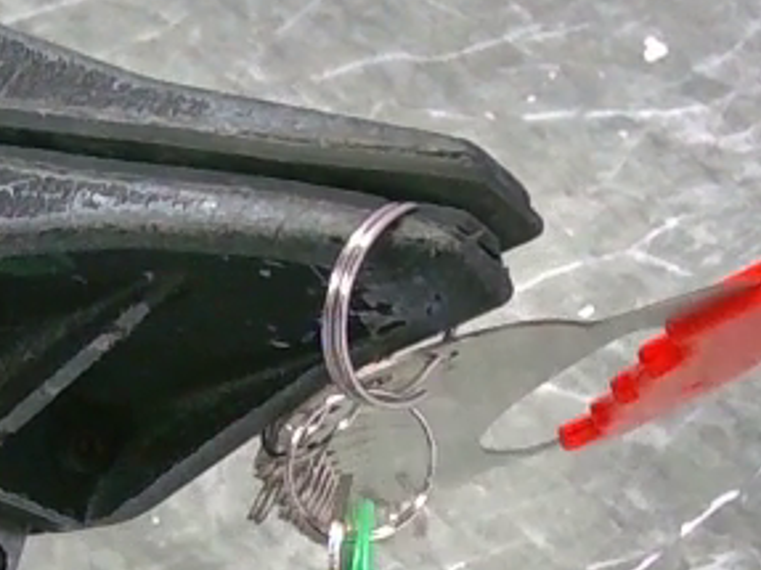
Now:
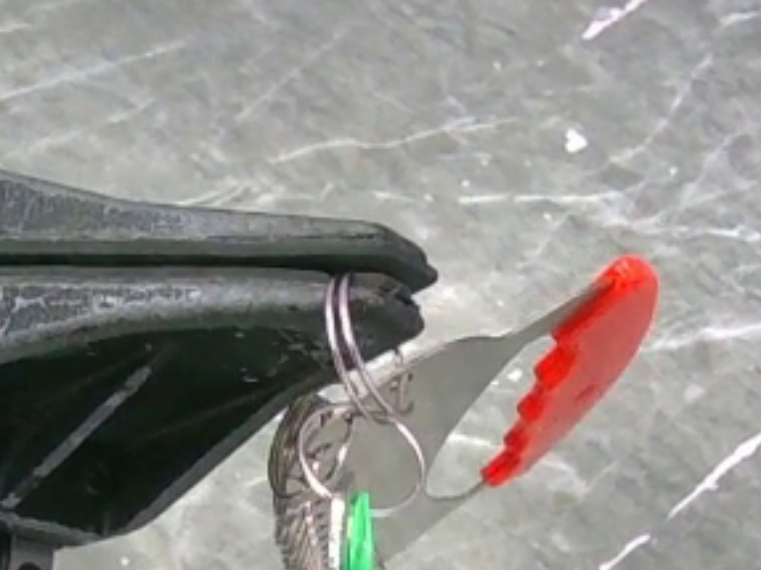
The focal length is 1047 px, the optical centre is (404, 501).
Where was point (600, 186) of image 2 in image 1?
[683, 99]
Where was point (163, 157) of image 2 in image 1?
[197, 77]
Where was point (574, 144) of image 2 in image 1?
[653, 52]
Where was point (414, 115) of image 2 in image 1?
[474, 24]
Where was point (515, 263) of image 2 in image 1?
[587, 187]
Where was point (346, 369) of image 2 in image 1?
moved
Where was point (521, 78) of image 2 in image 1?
out of view
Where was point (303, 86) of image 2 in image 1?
out of view
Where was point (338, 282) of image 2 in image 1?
moved
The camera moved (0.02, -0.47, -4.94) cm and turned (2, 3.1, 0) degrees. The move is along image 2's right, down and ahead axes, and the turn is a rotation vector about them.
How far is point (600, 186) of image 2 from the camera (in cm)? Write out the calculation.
In image 1: (683, 99)
Lens distortion: small
With the camera's turn undone = (683, 99) rotated by (-2, -3.1, 0) degrees = (620, 145)
Shift in y = 145 − 186 = -41 px
Pixels from centre = 145 − 501 = -356 px
Depth = (focal length × move down − pixels from centre × move ahead) / shift = (1047 × (-0.47) − (-356) × (-4.94)) / (-41) = (-492.09 − 1758.64) / (-41) = -2250.73 / (-41) = 54.9 cm
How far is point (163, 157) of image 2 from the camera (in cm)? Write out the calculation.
In image 1: (197, 77)
Lens distortion: small
With the camera's turn undone = (197, 77) rotated by (-2, -3.1, 0) degrees = (141, 114)
Shift in y = 114 − 157 = -43 px
Pixels from centre = 114 − 501 = -387 px
Depth = (focal length × move down − pixels from centre × move ahead) / shift = (1047 × (-0.47) − (-387) × (-4.94)) / (-43) = (-492.09 − 1911.78) / (-43) = -2403.87 / (-43) = 55.9 cm
